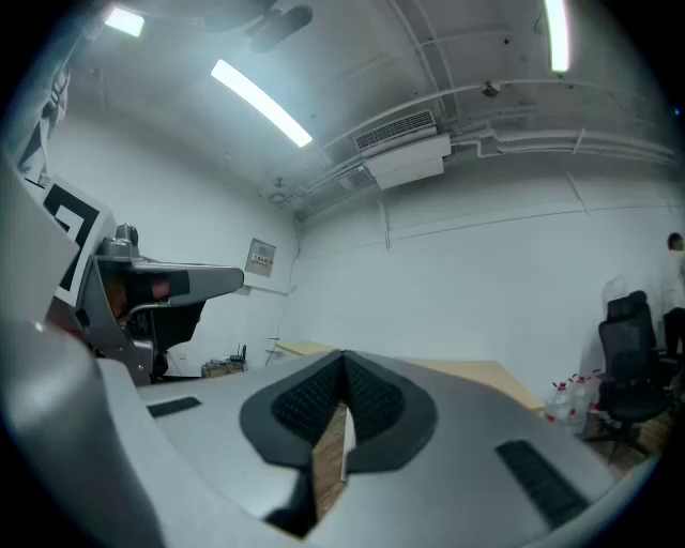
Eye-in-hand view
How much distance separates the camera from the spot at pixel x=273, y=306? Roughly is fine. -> 2.2 metres
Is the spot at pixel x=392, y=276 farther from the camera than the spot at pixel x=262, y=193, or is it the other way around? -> The spot at pixel x=262, y=193
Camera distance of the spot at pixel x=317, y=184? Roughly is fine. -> 2.0 metres
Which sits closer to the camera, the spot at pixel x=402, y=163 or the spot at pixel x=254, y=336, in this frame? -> The spot at pixel x=402, y=163
